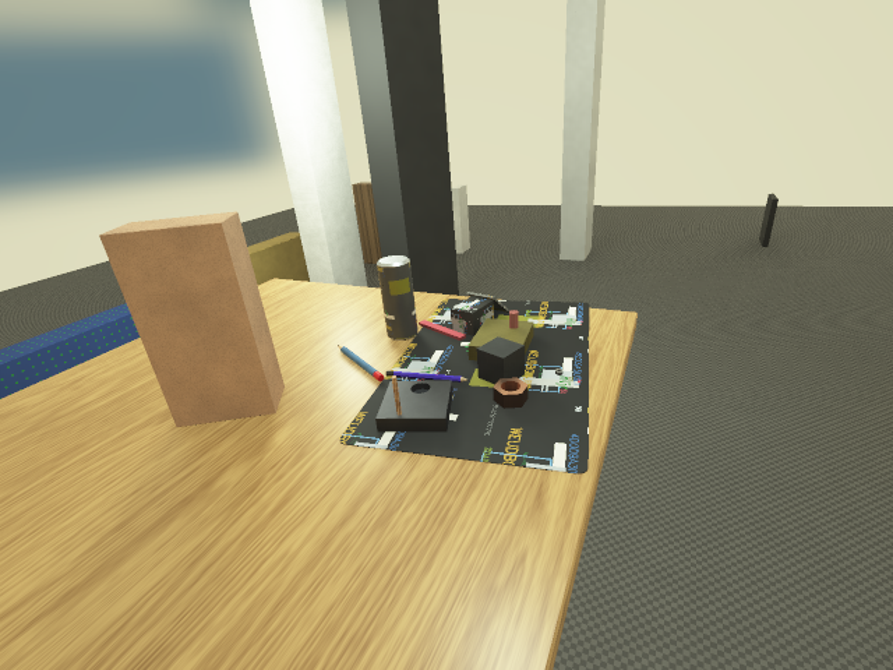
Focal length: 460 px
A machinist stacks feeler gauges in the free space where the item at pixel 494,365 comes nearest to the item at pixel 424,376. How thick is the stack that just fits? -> Approx. 0.017 metres
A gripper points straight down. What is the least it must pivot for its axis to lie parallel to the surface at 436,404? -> Approx. 90 deg
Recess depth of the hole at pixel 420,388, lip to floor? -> Approx. 0.010 metres
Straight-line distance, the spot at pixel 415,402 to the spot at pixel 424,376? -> Approx. 0.087 metres
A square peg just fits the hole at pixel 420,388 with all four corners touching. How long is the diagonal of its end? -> Approx. 0.026 metres
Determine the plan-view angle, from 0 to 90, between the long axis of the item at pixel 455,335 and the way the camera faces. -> Approx. 42 deg
